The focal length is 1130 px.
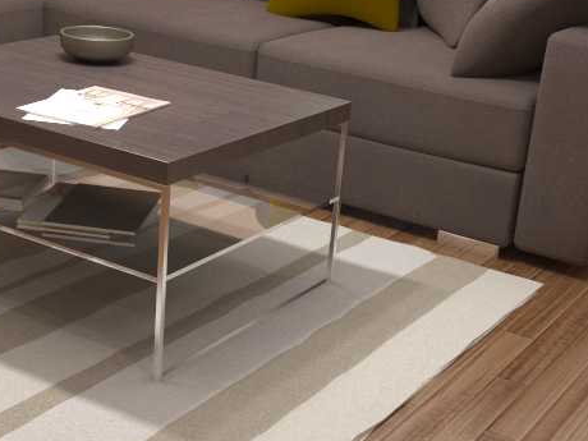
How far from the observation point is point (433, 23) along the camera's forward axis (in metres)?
4.22

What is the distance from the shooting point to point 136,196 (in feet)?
10.2

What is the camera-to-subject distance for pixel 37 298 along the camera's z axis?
122 inches

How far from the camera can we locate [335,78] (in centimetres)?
384

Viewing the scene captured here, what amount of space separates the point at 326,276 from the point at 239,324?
1.41ft

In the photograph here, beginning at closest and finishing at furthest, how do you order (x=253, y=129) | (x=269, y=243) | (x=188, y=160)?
(x=188, y=160), (x=253, y=129), (x=269, y=243)

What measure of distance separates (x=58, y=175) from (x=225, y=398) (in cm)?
98

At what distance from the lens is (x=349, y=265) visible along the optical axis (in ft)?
11.6

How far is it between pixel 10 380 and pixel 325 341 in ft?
2.72

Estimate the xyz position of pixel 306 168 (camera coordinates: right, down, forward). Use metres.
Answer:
(0.04, -0.18, 4.00)

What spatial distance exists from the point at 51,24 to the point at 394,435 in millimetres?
2542

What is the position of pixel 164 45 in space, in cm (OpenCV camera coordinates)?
(-48, -64, 419)

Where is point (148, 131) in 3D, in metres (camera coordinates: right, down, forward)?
(-0.35, -0.22, 2.75)

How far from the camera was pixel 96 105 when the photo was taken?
115 inches

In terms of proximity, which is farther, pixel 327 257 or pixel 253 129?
pixel 327 257

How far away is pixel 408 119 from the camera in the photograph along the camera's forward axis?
12.3 feet

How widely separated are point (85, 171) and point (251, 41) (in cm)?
95

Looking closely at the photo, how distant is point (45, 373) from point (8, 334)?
0.80ft

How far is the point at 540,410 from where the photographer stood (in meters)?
2.76

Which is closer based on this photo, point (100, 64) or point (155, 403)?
point (155, 403)

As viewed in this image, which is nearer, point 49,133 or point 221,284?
point 49,133

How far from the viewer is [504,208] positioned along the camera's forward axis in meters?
3.65

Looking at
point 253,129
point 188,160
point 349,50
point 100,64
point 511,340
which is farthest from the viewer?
point 349,50
